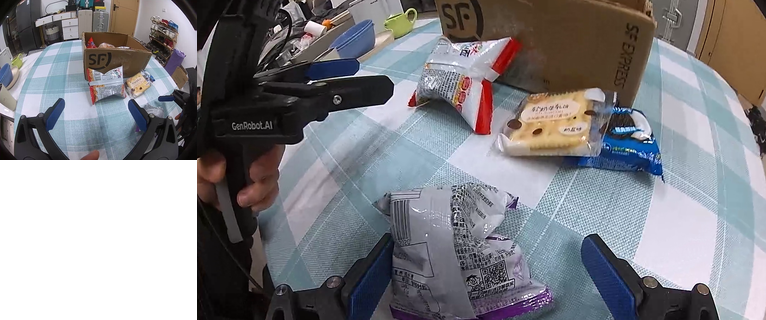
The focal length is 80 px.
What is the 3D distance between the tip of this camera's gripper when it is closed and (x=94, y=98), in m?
0.085

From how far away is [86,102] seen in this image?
0.220 metres

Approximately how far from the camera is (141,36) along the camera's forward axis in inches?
89.41

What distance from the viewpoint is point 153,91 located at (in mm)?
253

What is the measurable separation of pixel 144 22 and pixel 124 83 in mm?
3135

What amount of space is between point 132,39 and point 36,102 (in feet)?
1.615

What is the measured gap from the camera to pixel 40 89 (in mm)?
234

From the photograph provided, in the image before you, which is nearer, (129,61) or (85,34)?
(129,61)

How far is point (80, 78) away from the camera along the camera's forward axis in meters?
0.284

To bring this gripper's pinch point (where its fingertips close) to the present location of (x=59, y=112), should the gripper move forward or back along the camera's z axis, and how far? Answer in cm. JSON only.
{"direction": "back", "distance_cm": 4.5}

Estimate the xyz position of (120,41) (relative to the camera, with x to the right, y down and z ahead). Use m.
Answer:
(0.122, -0.186, 0.342)

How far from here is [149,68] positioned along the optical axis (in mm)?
364

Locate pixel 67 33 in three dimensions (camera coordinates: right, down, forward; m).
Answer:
(-0.777, -1.176, 1.677)

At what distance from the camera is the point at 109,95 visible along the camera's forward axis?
210 mm

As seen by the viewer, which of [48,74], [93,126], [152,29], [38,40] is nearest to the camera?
[93,126]

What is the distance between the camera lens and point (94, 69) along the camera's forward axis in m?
0.235

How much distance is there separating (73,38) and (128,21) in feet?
7.195

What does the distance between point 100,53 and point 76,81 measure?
5.45 inches

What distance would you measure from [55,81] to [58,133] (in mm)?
191

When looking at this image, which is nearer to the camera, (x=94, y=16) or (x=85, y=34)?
(x=85, y=34)

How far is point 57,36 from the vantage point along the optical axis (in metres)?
1.719

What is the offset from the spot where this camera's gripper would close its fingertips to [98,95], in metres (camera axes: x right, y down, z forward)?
(0.004, 0.015, 0.079)

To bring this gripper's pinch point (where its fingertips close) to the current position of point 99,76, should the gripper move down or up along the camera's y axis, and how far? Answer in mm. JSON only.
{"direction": "up", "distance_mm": 39}

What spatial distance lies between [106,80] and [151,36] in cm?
234.2

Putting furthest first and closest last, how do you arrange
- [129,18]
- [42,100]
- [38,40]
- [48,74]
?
[129,18] > [38,40] > [48,74] > [42,100]

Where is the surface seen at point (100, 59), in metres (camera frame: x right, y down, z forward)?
(0.012, -0.052, 0.212)

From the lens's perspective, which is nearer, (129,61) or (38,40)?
(129,61)
